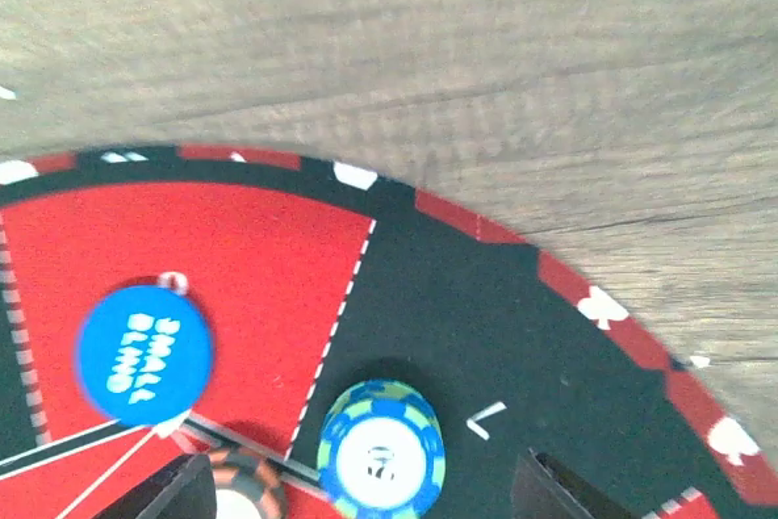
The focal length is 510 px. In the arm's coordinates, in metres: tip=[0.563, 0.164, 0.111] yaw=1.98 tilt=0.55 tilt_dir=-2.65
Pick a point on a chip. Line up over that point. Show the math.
Chip: at (381, 452)
Where the gripper would land: (373, 431)
Gap right in the picture ≈ 0.003 m
Gap up in the picture ≈ -0.007 m
Picture right, in the arm's axes = (cos(yaw), sin(yaw)) = (cos(1.98), sin(1.98)) = (-0.398, 0.917)
Picture up, in the arm's axes = (-sin(yaw), cos(yaw)) = (-0.917, -0.398)
Move = gap right × picture right + gap up × picture up = 0.003 × (-0.398, 0.917) + (-0.007) × (-0.917, -0.398) = (0.005, 0.006) m
New position = tip + move = (0.563, 0.164) + (0.005, 0.006) = (0.568, 0.170) m
Distance to move = √(0.005² + 0.006²) = 0.008 m
Lined up before moving (within 0.02 m)? 0.008 < 0.02, so yes
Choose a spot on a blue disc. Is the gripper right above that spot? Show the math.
Blue disc: at (145, 351)
Where the gripper would land: (373, 431)
Gap right in the picture ≈ -0.080 m
Gap up in the picture ≈ 0.025 m
Picture right, in the arm's axes = (cos(yaw), sin(yaw)) = (cos(1.98), sin(1.98)) = (-0.398, 0.917)
Picture up, in the arm's axes = (-sin(yaw), cos(yaw)) = (-0.917, -0.398)
Move = gap right × picture right + gap up × picture up = -0.080 × (-0.398, 0.917) + 0.025 × (-0.917, -0.398) = (0.009, -0.083) m
New position = tip + move = (0.563, 0.164) + (0.009, -0.083) = (0.572, 0.081) m
Distance to move = √(0.009² + (-0.083)²) = 0.083 m
Lined up (within 0.02 m)? 0.083 ≥ 0.02, so no
